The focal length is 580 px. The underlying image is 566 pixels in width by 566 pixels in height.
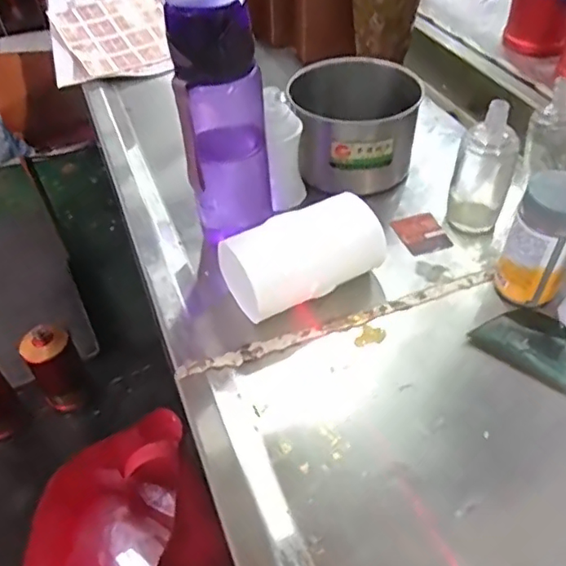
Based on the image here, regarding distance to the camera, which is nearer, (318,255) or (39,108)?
(318,255)

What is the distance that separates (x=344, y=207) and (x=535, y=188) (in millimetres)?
149

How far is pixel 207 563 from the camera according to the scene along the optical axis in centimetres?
64.9

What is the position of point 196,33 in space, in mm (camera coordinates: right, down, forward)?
(-62, -179, 419)

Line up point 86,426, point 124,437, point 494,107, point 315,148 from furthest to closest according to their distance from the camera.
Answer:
point 86,426 → point 124,437 → point 315,148 → point 494,107

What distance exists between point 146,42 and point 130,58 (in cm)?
3.7

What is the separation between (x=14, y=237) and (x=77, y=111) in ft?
1.69

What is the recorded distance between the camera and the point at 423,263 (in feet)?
1.80

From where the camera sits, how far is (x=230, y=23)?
1.356 feet

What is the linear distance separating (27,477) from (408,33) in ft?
3.17

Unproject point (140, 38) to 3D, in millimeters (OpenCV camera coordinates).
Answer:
(-218, -374, 893)

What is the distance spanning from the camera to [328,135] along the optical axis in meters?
0.59

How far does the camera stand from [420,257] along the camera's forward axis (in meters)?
0.56

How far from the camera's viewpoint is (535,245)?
1.508 feet

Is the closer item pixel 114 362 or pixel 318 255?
pixel 318 255

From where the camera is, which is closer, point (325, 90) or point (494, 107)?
point (494, 107)

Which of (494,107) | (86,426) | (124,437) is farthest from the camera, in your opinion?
(86,426)

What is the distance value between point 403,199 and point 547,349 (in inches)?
10.16

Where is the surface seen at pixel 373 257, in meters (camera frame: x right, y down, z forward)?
(0.079, -0.022, 0.511)

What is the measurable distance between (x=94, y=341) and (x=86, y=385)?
0.10m

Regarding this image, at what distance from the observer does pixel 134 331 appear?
1.25m

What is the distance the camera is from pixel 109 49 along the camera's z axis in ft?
2.90

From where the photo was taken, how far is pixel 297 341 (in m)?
0.49
